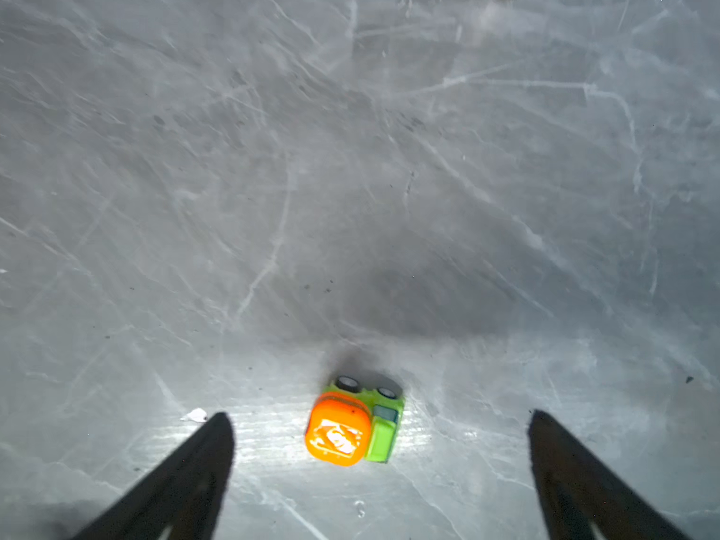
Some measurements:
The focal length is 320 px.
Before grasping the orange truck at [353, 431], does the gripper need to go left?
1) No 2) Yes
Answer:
2
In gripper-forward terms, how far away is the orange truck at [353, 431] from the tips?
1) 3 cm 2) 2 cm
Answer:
1
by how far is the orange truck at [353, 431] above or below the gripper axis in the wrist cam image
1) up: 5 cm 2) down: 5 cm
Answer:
2
